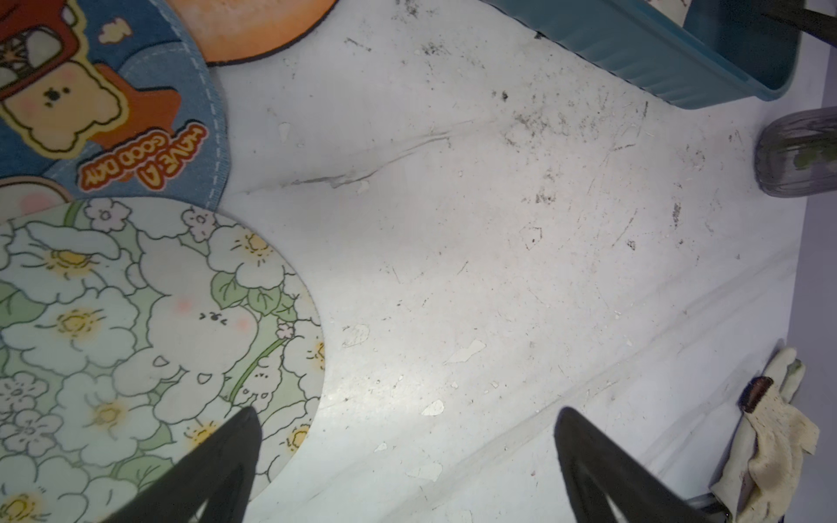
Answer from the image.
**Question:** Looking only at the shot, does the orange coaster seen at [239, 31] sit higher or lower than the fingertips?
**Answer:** higher

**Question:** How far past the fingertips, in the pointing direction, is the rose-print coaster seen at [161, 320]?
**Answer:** around 63 mm

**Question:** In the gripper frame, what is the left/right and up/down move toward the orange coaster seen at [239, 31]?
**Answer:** left 94 mm / up 119 mm

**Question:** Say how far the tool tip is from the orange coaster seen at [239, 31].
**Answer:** around 200 mm

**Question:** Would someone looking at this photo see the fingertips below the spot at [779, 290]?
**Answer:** yes

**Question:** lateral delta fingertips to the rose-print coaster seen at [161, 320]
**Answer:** left 134 mm

